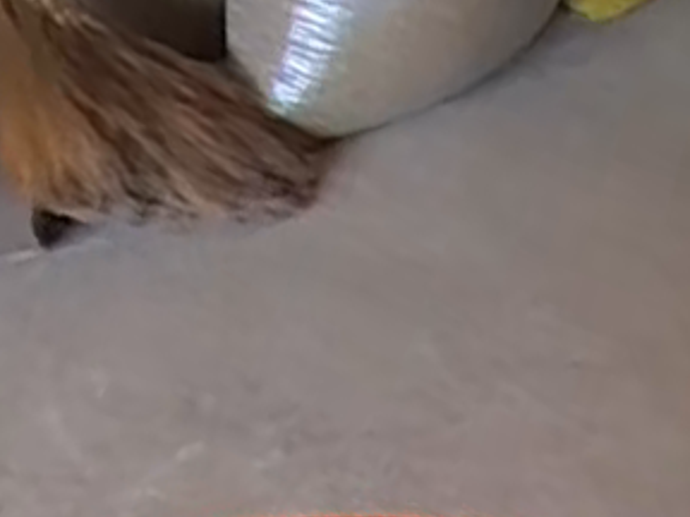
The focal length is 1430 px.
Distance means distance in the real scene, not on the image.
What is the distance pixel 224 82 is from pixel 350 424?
0.416 meters

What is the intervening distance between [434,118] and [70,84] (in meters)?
0.367

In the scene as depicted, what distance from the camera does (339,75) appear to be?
141.3 centimetres

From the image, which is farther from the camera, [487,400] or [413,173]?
[413,173]

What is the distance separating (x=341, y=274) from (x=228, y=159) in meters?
0.171

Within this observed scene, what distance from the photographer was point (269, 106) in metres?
1.460

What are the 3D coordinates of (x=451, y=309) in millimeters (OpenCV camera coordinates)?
(93, 45, 1253)

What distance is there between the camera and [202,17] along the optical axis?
5.052ft

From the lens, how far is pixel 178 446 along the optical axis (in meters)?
1.162

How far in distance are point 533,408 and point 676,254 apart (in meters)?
0.253

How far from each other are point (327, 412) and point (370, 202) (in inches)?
9.62

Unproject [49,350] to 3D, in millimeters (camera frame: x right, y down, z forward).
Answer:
(-261, 81, 1281)

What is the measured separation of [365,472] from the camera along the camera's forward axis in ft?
3.673

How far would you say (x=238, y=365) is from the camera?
1233mm

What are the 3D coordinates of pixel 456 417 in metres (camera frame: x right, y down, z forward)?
(0.091, 0.129, 1.177)

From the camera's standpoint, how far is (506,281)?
1286 millimetres

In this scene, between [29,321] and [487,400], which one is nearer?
[487,400]

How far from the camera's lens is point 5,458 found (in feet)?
3.802

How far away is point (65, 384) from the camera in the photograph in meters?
1.247

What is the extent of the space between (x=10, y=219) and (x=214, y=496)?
402 millimetres
